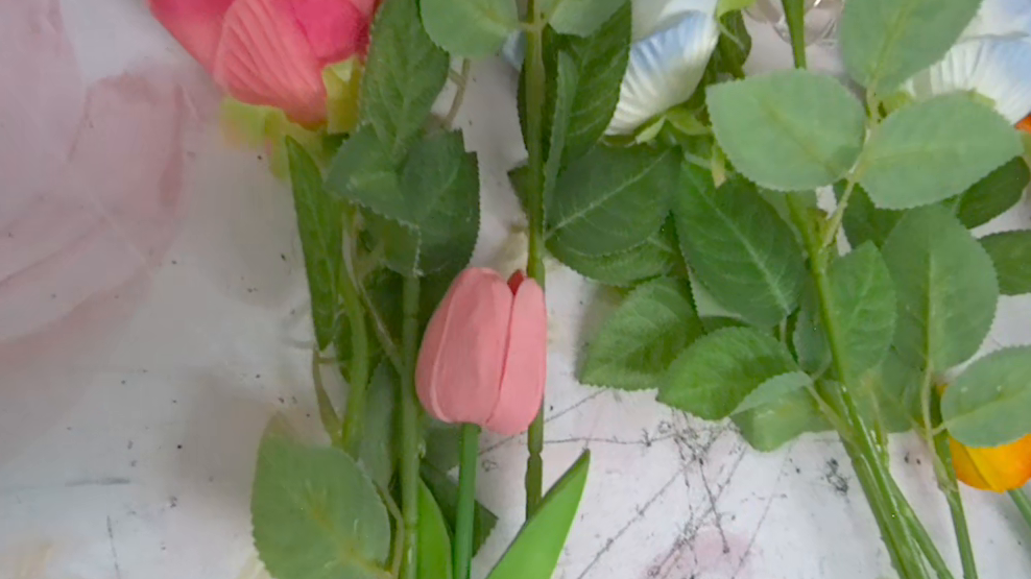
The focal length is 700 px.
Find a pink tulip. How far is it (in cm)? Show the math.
Pixel: (481, 367)
Endpoints: (423, 340), (545, 359)
Size in pixels = sqrt((545 - 423)^2 + (359 - 340)^2) = 123 px
Real size ≈ 3.5 cm
Depth = focal length * real size / size in pixels = 700 * 3.5 / 123 = 19.9 cm
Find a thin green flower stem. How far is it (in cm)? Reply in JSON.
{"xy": [536, 59], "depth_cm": 21.9}
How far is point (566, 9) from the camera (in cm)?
22.1
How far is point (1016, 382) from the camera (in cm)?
26.4
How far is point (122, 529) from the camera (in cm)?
18.4
